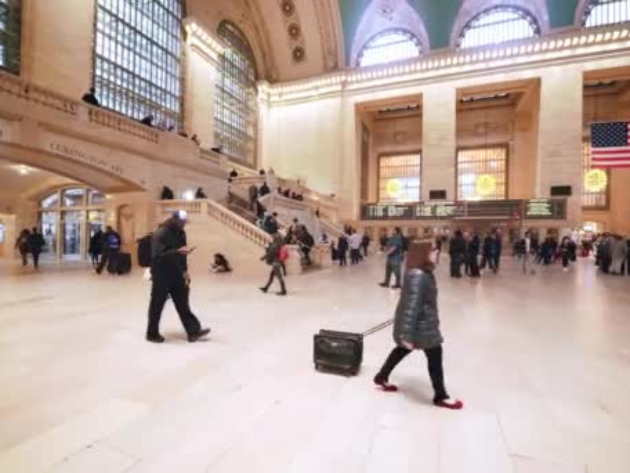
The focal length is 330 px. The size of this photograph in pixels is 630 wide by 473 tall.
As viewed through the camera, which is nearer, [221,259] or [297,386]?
[297,386]

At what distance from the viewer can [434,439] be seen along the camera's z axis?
6.49 ft

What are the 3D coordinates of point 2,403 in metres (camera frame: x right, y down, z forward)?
(-2.26, 1.21, 2.60)

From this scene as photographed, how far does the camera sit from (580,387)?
2603 mm

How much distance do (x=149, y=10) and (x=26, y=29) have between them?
7010mm

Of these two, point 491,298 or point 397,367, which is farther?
point 491,298

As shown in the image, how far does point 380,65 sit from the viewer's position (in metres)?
24.9

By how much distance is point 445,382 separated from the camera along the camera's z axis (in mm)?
2778

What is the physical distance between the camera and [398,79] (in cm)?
2446

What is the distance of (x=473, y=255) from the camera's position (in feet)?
33.0

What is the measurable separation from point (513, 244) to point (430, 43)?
15.8 meters

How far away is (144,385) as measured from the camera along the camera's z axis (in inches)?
112

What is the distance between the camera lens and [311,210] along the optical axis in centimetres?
1872

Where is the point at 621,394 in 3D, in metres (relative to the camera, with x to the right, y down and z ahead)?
(2.49, 1.29, 2.47)

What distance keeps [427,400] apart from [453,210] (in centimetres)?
2122

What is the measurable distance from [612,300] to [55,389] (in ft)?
28.7

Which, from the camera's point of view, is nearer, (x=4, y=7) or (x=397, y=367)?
(x=397, y=367)

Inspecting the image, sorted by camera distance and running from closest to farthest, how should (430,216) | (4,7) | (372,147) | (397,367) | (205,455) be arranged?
(205,455) → (397,367) → (4,7) → (430,216) → (372,147)

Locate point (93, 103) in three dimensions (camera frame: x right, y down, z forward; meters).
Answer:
(-7.52, -4.57, 11.94)

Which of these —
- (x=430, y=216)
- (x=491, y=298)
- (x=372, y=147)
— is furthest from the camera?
(x=372, y=147)

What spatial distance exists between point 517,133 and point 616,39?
8468 mm

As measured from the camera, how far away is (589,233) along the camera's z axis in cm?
2461

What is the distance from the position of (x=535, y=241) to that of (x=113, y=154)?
19737mm
